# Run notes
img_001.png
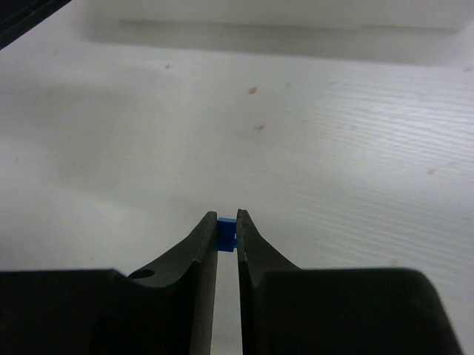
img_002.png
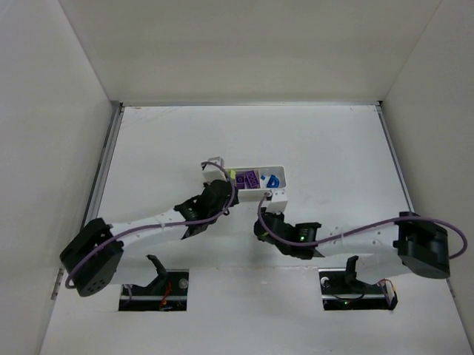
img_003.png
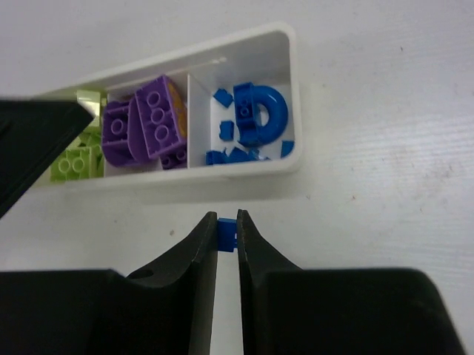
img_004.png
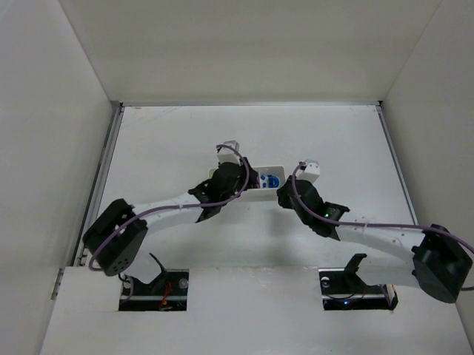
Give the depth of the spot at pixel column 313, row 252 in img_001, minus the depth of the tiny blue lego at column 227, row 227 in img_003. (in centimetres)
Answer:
5.2 centimeters
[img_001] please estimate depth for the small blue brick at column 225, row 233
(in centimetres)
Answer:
13.9 centimeters
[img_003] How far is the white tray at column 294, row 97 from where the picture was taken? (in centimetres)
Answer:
17.7 centimeters
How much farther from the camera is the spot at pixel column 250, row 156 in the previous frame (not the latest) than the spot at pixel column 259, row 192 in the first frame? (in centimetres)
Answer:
3.4 centimeters
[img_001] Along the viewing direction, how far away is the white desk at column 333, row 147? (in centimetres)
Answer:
18.8 centimeters
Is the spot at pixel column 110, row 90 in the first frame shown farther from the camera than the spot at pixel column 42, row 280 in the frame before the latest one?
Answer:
yes
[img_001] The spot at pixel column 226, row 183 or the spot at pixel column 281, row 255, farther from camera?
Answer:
the spot at pixel column 226, row 183
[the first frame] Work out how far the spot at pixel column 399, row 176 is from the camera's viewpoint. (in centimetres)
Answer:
17.7 centimeters
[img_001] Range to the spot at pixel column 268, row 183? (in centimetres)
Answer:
19.8 centimeters
